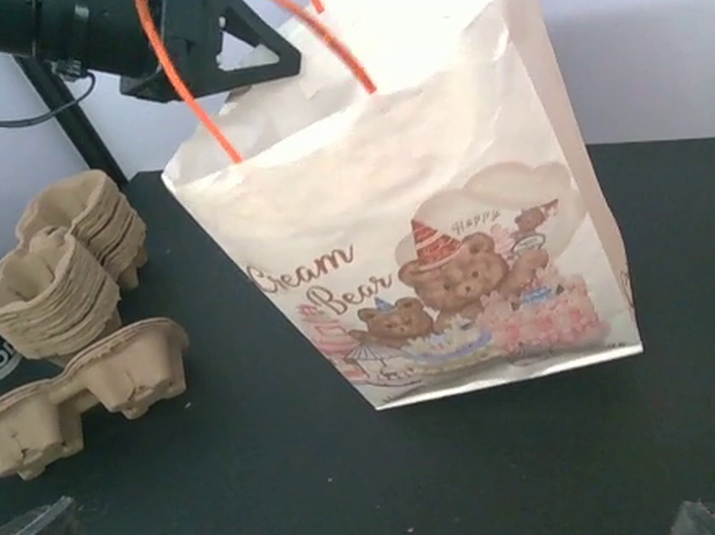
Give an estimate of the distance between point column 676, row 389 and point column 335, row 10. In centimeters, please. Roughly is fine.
35 cm

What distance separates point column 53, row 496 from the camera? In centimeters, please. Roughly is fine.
55 cm

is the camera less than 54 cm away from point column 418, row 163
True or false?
True

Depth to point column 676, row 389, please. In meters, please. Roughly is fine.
0.45 m

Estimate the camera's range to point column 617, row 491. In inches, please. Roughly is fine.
16 in

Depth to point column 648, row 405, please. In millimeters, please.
446 mm

